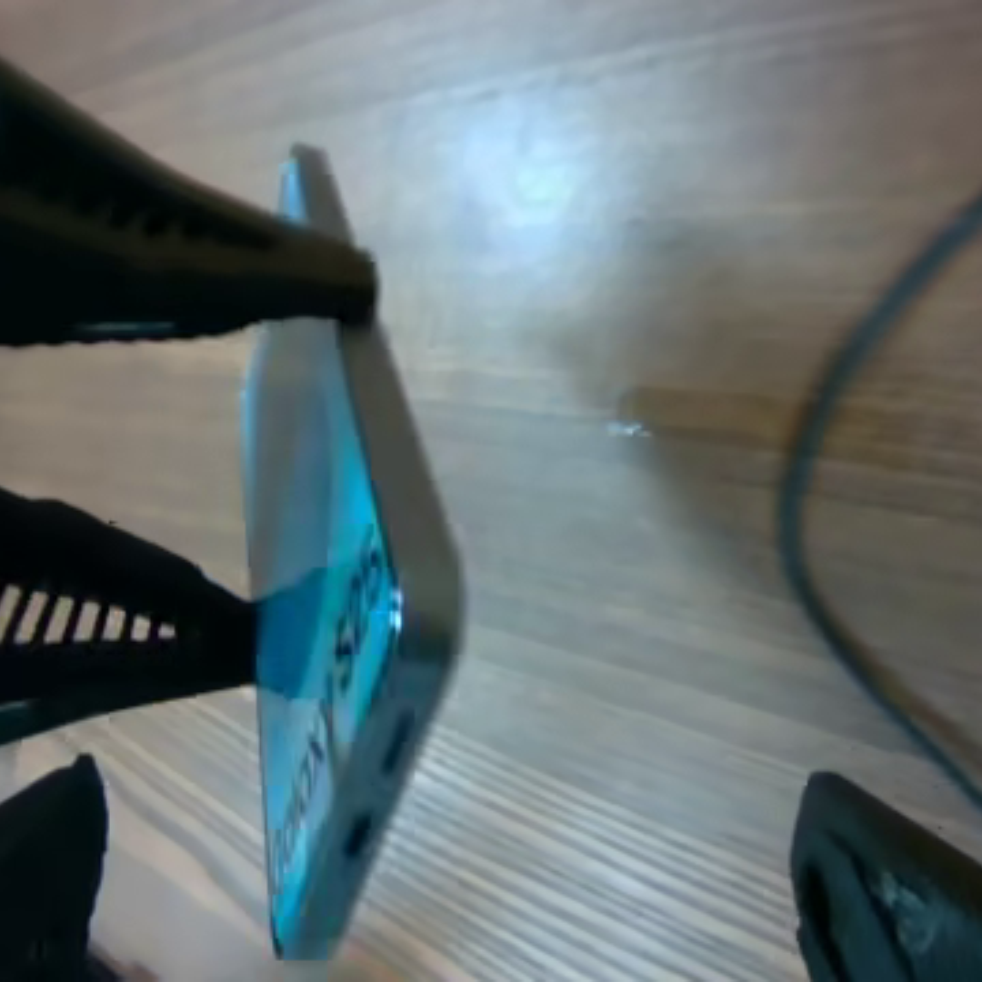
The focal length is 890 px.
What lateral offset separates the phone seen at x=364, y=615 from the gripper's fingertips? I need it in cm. Left by 0.9 centimetres.
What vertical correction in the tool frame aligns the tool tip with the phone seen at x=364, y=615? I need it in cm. Up by 2.2 centimetres.
